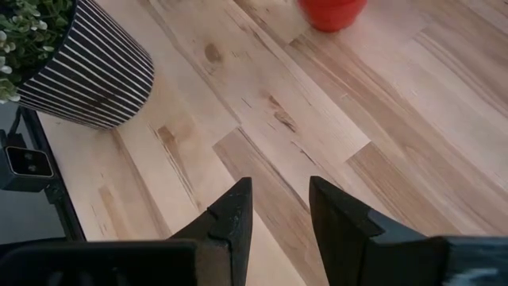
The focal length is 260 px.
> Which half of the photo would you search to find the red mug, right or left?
right
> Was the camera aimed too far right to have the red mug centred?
no
